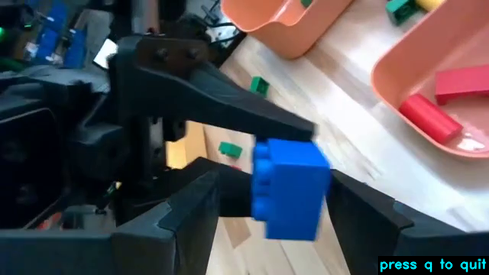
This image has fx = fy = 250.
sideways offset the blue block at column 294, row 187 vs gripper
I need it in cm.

Right by 0.6 cm.

